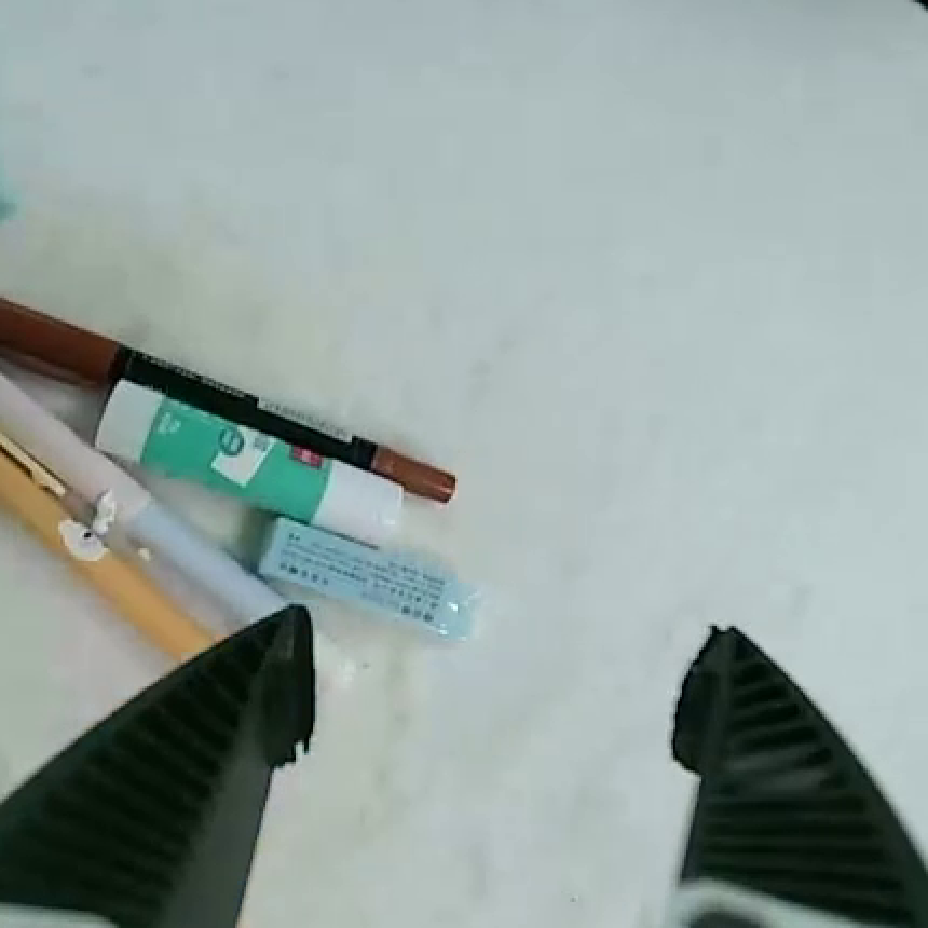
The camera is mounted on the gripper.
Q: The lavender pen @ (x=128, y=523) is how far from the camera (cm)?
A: About 25 centimeters.
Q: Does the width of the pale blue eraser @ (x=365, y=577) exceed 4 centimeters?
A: No
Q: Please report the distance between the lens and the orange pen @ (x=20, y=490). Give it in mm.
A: I'd estimate 245 millimeters.
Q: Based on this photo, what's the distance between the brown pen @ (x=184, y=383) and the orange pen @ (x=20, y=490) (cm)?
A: It's about 5 centimeters.
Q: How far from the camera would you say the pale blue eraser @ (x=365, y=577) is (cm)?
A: 26 centimeters or so.
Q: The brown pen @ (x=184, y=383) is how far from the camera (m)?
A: Roughly 0.26 meters.
